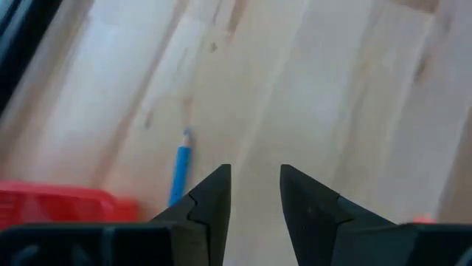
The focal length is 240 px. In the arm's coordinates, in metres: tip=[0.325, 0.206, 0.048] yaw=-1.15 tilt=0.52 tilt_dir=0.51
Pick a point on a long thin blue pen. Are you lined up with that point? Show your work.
Long thin blue pen: pixel (179, 164)
Spot straight below the gripper: (256, 176)
Gap right in the image ~ -0.055 m
Gap up in the image ~ 0.008 m
Image right, in the arm's axes = (cos(yaw), sin(yaw)) = (cos(-1.15), sin(-1.15)) = (0.408, -0.913)
Image up, in the arm's axes = (-sin(yaw), cos(yaw)) = (0.913, 0.408)
Move = gap right * image right + gap up * image up = -0.055 * (0.408, -0.913) + 0.008 * (0.913, 0.408) = (-0.015, 0.053) m
New position = tip + move = (0.325, 0.206) + (-0.015, 0.053) = (0.310, 0.259) m
Length of the move = sqrt((-0.015)**2 + 0.053**2) = 0.055 m
Lined up (within 0.02 m)? 0.055 >= 0.02, so no
